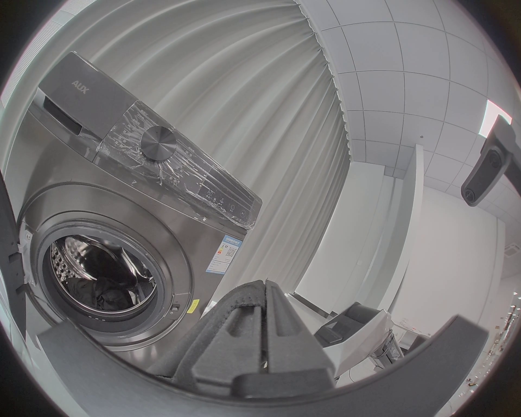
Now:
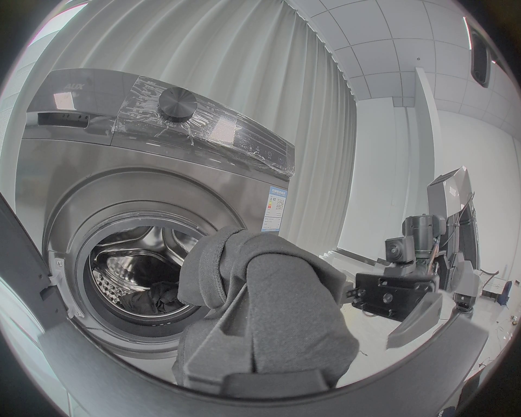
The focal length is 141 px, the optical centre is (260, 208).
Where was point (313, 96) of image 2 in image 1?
[310, 148]
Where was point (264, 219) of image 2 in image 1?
[211, 262]
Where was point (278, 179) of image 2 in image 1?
[234, 230]
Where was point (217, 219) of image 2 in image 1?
[166, 251]
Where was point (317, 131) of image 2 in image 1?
[303, 181]
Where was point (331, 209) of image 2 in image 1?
[297, 255]
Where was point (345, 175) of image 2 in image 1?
[319, 226]
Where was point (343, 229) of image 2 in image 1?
[305, 276]
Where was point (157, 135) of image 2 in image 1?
[132, 168]
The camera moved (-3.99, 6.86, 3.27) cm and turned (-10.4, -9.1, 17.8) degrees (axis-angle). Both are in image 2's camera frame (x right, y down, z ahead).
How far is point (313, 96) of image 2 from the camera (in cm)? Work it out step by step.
In image 1: (310, 148)
Lens distortion: too large to triangulate
Depth by eye ≈ 101.7 cm
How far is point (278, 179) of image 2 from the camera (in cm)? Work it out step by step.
In image 1: (234, 230)
Lens distortion: small
With the camera's turn undone = (234, 230) rotated by (10.4, 9.1, -17.8) degrees = (260, 208)
Shift in y = 208 − 179 = 29 px
Pixels from centre = 208 − 208 = 0 px
Depth = (focal length × move down − pixels from centre × move ahead) ÷ shift = (141 × 6.86 − 0 × 3.27) ÷ 29 = (967.26 − 0) ÷ 29 = 967.26 ÷ 29 = 33.4 cm
